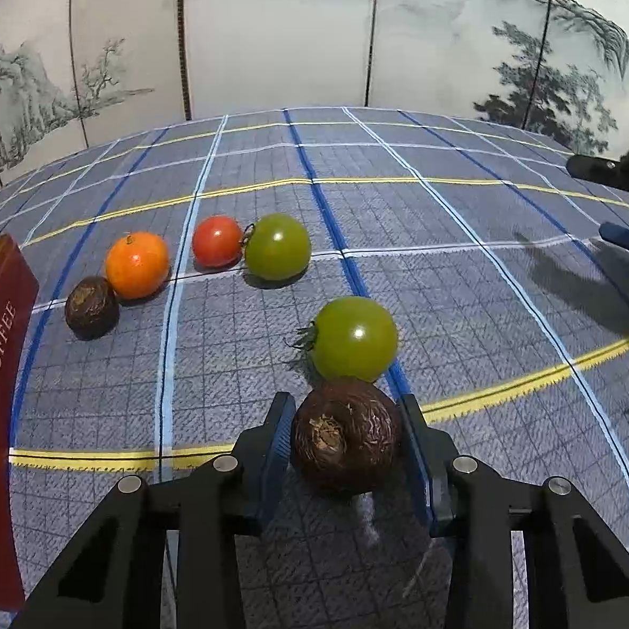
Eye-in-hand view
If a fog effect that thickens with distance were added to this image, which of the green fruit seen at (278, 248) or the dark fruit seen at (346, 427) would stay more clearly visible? The dark fruit.
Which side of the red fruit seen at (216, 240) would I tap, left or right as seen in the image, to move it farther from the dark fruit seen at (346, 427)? Right.
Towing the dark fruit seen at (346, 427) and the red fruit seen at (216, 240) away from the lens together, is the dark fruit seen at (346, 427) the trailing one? Yes.
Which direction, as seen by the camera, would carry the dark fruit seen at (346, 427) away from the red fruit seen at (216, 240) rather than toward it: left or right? Right.
